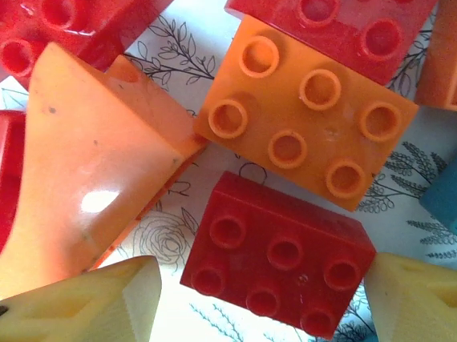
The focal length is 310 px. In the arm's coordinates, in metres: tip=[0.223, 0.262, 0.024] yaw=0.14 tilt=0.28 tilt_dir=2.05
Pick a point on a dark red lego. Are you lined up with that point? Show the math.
Dark red lego: at (281, 250)
Where the gripper would land: (262, 268)
Offset right in the picture ≈ 0.005 m
Offset up in the picture ≈ 0.010 m
Picture right, in the arm's axes = (cos(yaw), sin(yaw)) = (cos(0.14), sin(0.14)) = (0.990, 0.140)
Picture up, in the arm's axes = (-sin(yaw), cos(yaw)) = (-0.140, 0.990)
Move = offset right × picture right + offset up × picture up = 0.005 × (0.990, 0.140) + 0.010 × (-0.140, 0.990) = (0.004, 0.011) m
New position = tip + move = (0.223, 0.262) + (0.004, 0.011) = (0.227, 0.273) m
Length of the move = √(0.004² + 0.011²) = 0.012 m
Lined up (within 0.02 m)? 0.012 < 0.02, so yes
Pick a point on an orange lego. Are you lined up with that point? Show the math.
Orange lego: at (309, 110)
Where the gripper would land: (262, 268)
Offset right in the picture ≈ 0.013 m
Offset up in the picture ≈ 0.048 m
Picture right, in the arm's axes = (cos(yaw), sin(yaw)) = (cos(0.14), sin(0.14)) = (0.990, 0.140)
Picture up, in the arm's axes = (-sin(yaw), cos(yaw)) = (-0.140, 0.990)
Move = offset right × picture right + offset up × picture up = 0.013 × (0.990, 0.140) + 0.048 × (-0.140, 0.990) = (0.006, 0.049) m
New position = tip + move = (0.223, 0.262) + (0.006, 0.049) = (0.229, 0.311) m
Length of the move = √(0.006² + 0.049²) = 0.049 m
Lined up (within 0.02 m)? 0.049 ≥ 0.02, so no
